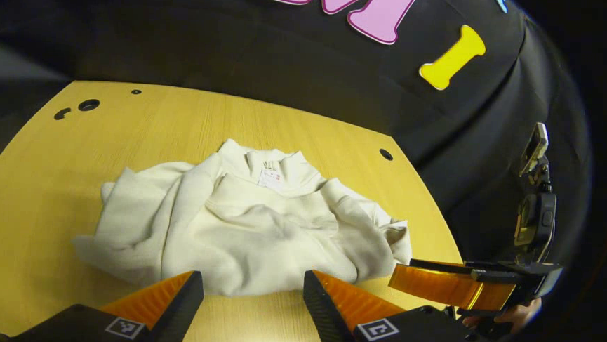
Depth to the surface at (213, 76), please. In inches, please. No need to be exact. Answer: Roughly 18 inches.
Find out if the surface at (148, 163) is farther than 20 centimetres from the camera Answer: yes
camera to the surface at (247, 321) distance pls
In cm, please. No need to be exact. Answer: It's 23 centimetres away.
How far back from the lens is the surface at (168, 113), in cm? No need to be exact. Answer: 45 centimetres.
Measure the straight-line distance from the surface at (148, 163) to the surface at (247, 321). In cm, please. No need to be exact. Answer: It's about 34 centimetres.
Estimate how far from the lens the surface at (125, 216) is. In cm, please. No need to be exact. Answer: That's 22 centimetres.
